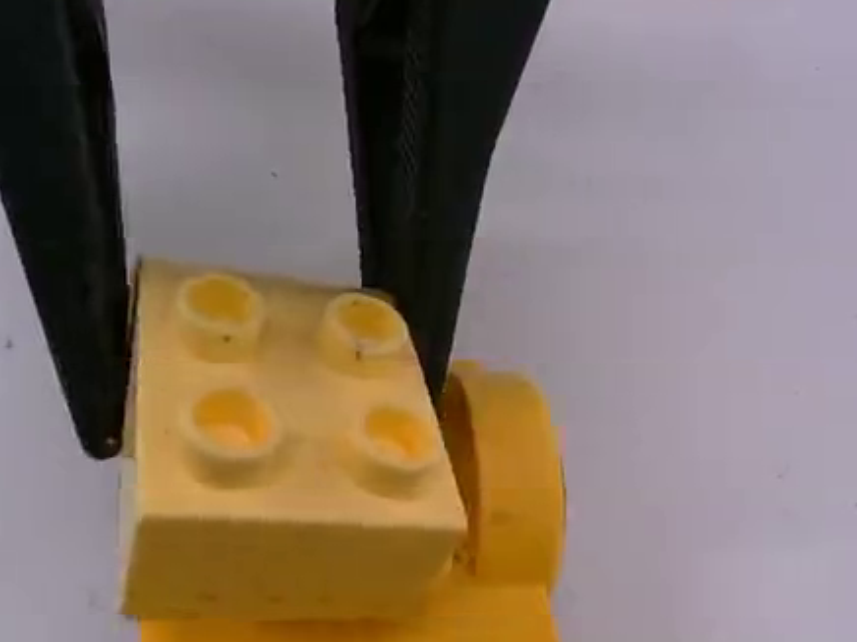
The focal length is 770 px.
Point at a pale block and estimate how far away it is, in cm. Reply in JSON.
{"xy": [291, 446], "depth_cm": 7.7}
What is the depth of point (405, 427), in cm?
8.1
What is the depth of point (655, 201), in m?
0.192
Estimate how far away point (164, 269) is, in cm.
8.9
